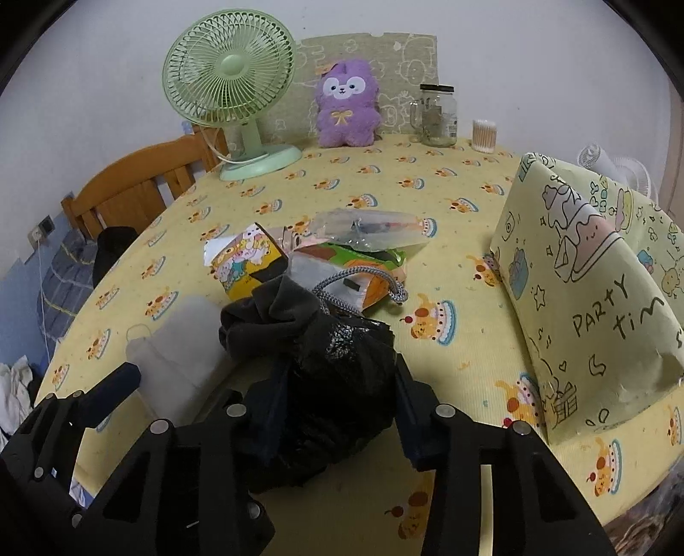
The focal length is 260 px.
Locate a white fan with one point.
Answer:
[616,167]

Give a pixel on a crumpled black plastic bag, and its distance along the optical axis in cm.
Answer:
[338, 385], 9.7 cm

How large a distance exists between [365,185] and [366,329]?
0.884ft

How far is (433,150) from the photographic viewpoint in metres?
0.441

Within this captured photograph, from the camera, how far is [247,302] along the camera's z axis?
126 mm

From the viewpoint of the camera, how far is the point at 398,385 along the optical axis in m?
0.093

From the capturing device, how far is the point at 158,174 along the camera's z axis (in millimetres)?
611

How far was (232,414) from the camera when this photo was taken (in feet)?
0.236

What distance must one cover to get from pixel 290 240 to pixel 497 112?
64.7cm

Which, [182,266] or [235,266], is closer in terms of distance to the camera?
[235,266]

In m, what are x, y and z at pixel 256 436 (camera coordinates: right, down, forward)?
(-0.025, 0.043, 0.069)

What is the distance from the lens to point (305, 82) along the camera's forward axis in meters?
0.471

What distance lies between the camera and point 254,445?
2.58 inches

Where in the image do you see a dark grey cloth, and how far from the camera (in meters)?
(269, 317), 0.118 meters

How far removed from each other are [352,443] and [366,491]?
0.030 metres

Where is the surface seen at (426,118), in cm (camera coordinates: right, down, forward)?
(17.7, -35.9, 42.9)

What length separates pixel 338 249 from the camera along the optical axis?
0.153 m

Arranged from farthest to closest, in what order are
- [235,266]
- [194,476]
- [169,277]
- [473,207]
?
[473,207]
[169,277]
[235,266]
[194,476]

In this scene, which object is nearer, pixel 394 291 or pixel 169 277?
pixel 394 291

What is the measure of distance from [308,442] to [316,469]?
0.055 ft
